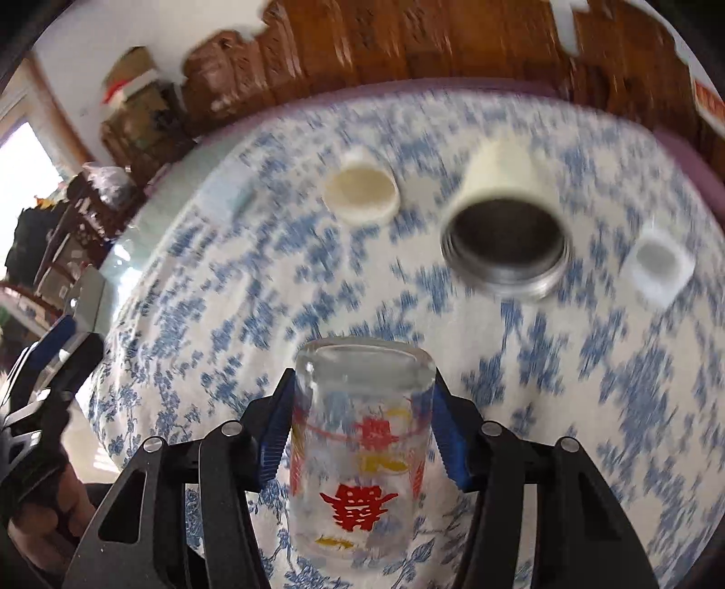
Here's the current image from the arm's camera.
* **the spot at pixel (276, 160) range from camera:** 43.2 centimetres
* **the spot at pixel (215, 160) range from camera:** 57.6 centimetres
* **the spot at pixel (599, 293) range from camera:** 16.9 centimetres
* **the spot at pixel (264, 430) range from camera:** 7.6 centimetres
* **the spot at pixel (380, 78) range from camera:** 91.7 centimetres
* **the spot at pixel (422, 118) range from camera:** 39.5 centimetres
